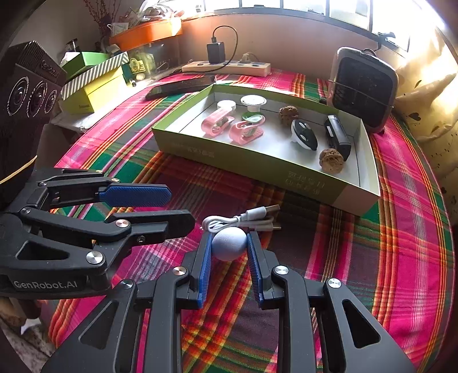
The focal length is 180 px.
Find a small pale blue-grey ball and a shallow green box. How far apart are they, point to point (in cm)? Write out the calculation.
Small pale blue-grey ball: at (229, 248), depth ≈ 10.9 cm
Shallow green box: at (257, 169), depth ≈ 15.5 cm
Difference across the image ≈ 6.2 cm
Depth difference = 15.5 - 10.9 = 4.6 cm
Distance = √(difference across the image² + depth difference²) = √(6.2² + 4.6²) = 7.7 cm
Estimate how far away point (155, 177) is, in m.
0.183
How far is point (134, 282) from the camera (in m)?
0.065
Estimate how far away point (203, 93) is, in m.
0.237
